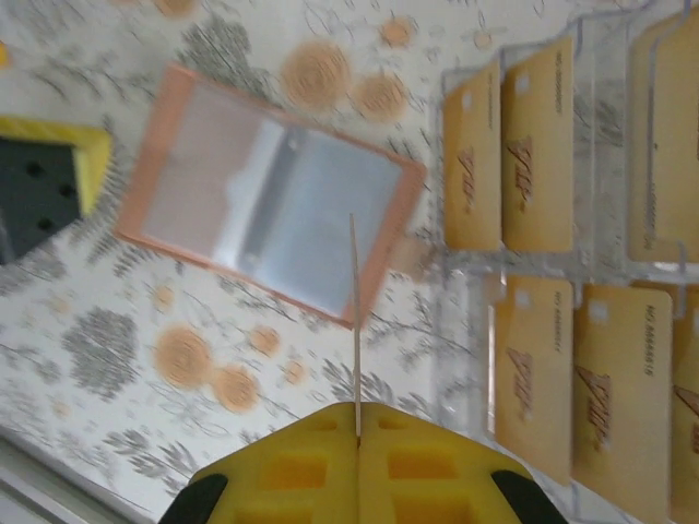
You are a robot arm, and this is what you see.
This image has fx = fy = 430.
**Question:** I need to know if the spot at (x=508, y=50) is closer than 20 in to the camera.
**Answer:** Yes.

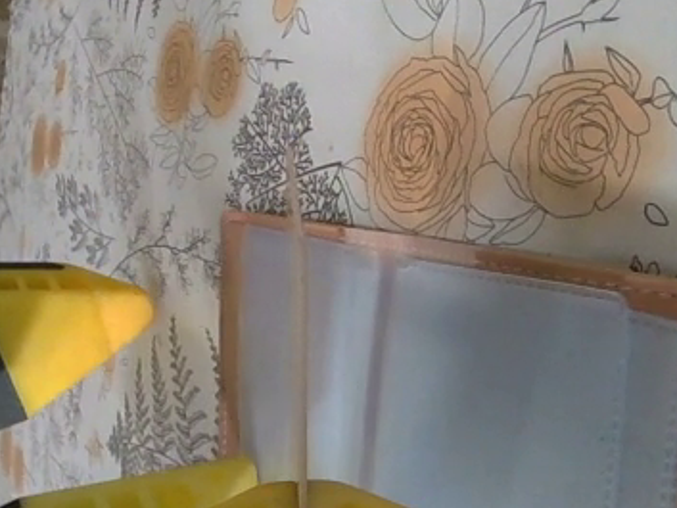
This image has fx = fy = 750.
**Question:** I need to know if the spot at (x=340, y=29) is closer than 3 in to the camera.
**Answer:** No.

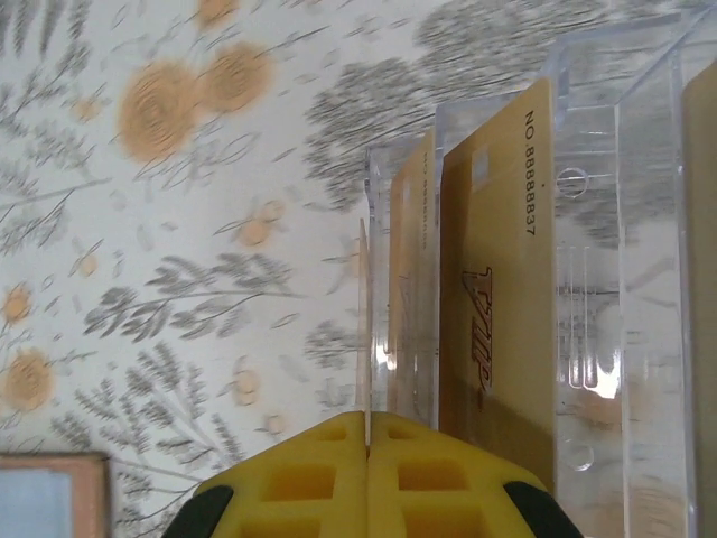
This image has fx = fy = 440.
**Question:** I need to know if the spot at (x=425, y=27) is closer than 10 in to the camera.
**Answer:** Yes.

